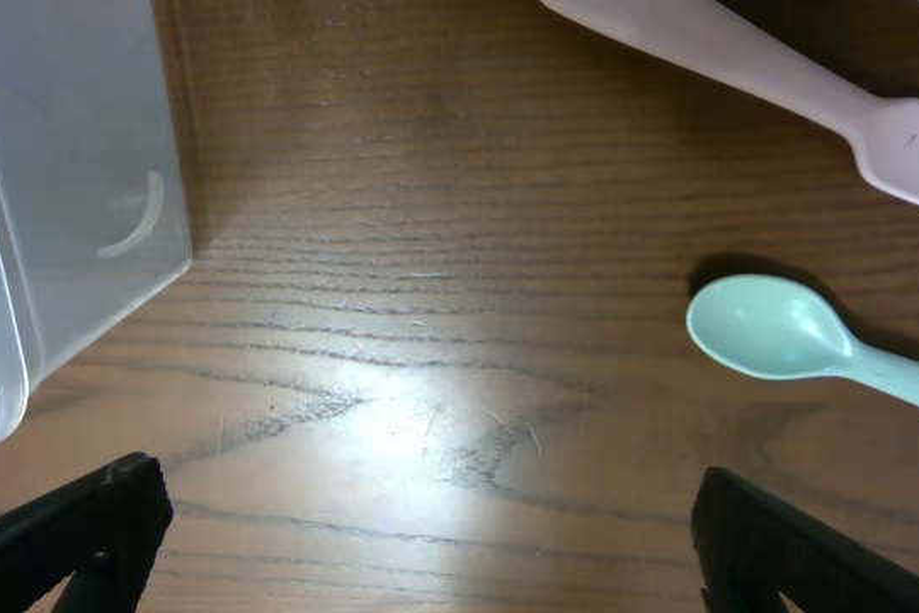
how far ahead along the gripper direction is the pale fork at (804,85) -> Roughly 9.4cm.
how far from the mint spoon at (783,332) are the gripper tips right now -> Roughly 14.6cm.
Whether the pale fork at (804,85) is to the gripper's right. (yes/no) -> Yes.
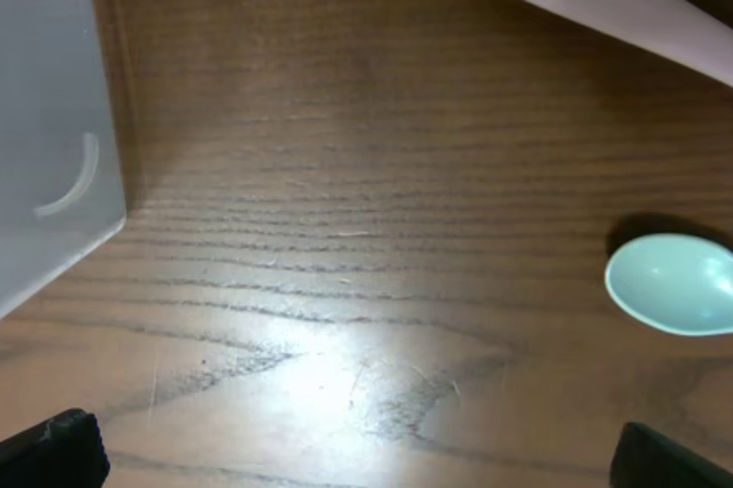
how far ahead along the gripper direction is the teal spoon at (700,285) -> Roughly 8.7cm.
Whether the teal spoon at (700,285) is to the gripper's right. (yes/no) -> Yes.
